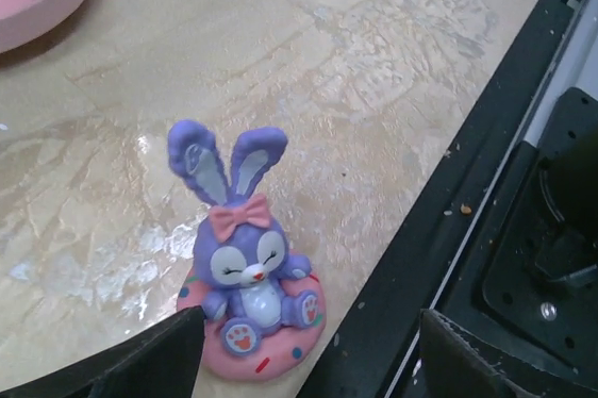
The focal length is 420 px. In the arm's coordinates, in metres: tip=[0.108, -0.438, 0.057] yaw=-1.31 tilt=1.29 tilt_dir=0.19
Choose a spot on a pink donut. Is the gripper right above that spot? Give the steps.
Pink donut: pixel (287, 347)
Where the gripper would land: (299, 335)
Offset right in the picture ≈ -0.004 m
Offset up in the picture ≈ -0.004 m
Picture right, in the arm's axes = (cos(yaw), sin(yaw)) = (cos(-1.31), sin(-1.31)) = (0.258, -0.966)
Picture up, in the arm's axes = (-sin(yaw), cos(yaw)) = (0.966, 0.258)
Move = offset right × picture right + offset up × picture up = -0.004 × (0.258, -0.966) + (-0.004) × (0.966, 0.258) = (-0.005, 0.003) m
Target = tip + move = (0.108, -0.438) + (-0.005, 0.003) = (0.103, -0.435) m
Length of the move = √((-0.005)² + 0.003²) = 0.006 m
Lined up (within 0.02 m)? 0.006 < 0.02, so yes
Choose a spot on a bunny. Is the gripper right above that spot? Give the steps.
Bunny: pixel (243, 259)
Where the gripper would land: (299, 335)
Offset right in the picture ≈ -0.025 m
Offset up in the picture ≈ 0.019 m
Picture right, in the arm's axes = (cos(yaw), sin(yaw)) = (cos(-1.31), sin(-1.31)) = (0.258, -0.966)
Picture up, in the arm's axes = (-sin(yaw), cos(yaw)) = (0.966, 0.258)
Move = offset right × picture right + offset up × picture up = -0.025 × (0.258, -0.966) + 0.019 × (0.966, 0.258) = (0.012, 0.029) m
Target = tip + move = (0.108, -0.438) + (0.012, 0.029) = (0.120, -0.409) m
Length of the move = √(0.012² + 0.029²) = 0.031 m
Lined up (within 0.02 m)? 0.031 ≥ 0.02, so no
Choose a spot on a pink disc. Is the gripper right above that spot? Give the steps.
Pink disc: pixel (18, 17)
Where the gripper would land: (299, 335)
Offset right in the picture ≈ -0.130 m
Offset up in the picture ≈ 0.128 m
Picture right, in the arm's axes = (cos(yaw), sin(yaw)) = (cos(-1.31), sin(-1.31)) = (0.258, -0.966)
Picture up, in the arm's axes = (-sin(yaw), cos(yaw)) = (0.966, 0.258)
Move = offset right × picture right + offset up × picture up = -0.130 × (0.258, -0.966) + 0.128 × (0.966, 0.258) = (0.090, 0.159) m
Target = tip + move = (0.108, -0.438) + (0.090, 0.159) = (0.198, -0.279) m
Length of the move = √(0.090² + 0.159²) = 0.183 m
Lined up (within 0.02 m)? 0.183 ≥ 0.02, so no
